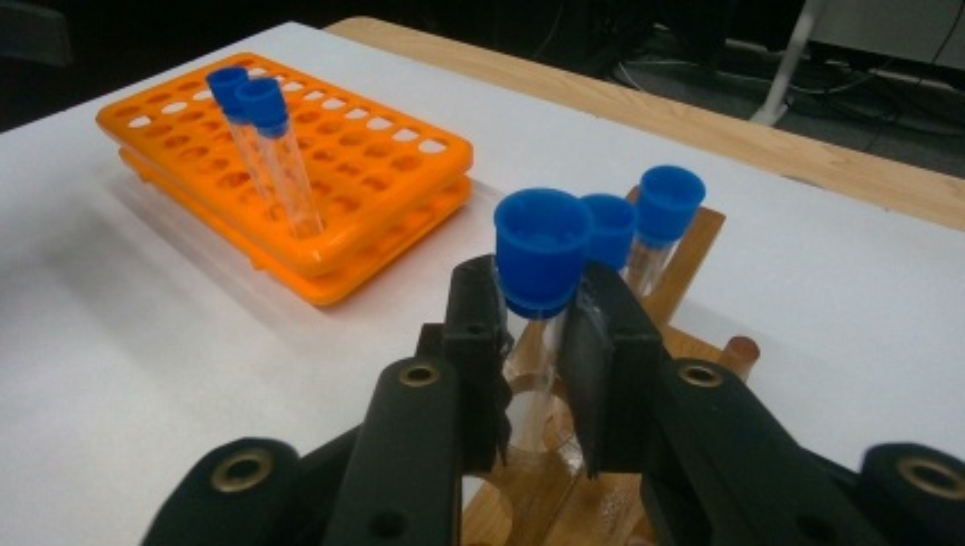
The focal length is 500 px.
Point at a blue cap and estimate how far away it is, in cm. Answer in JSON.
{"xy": [545, 219], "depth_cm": 7.6}
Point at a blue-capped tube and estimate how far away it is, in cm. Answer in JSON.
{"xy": [260, 94], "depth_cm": 18.8}
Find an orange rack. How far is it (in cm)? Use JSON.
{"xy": [388, 164], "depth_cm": 27.3}
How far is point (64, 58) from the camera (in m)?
0.247
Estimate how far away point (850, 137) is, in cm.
143.5
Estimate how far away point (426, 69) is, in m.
0.463
